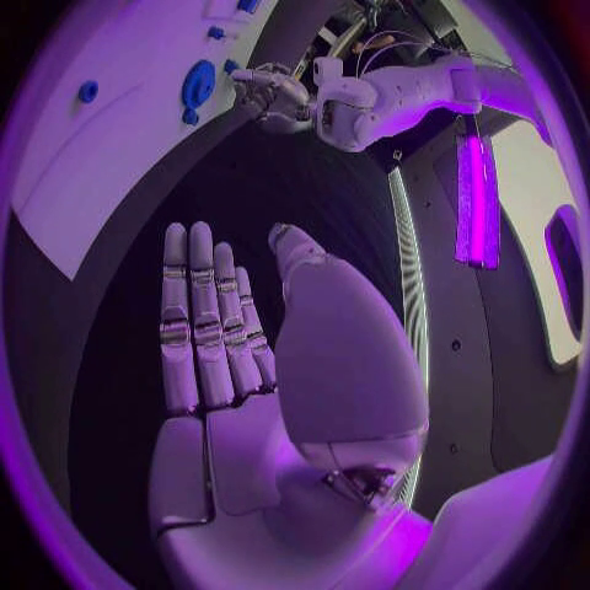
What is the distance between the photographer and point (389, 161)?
7.175 feet

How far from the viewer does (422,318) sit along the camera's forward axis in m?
1.19

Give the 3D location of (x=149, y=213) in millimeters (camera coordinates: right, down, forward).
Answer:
(-257, -119, 223)

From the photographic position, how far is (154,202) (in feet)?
0.74

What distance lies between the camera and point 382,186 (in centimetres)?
183.9

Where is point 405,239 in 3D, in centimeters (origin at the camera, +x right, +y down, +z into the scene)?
(133.4, -52.1, 161.8)

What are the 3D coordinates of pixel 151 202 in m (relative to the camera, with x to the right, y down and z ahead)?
(-0.248, -0.133, 0.217)

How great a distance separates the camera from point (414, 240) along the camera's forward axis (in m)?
1.52

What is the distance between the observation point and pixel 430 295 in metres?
1.20

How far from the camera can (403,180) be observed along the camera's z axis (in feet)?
6.38

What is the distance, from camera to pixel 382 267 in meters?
1.22

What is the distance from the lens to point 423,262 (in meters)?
1.36
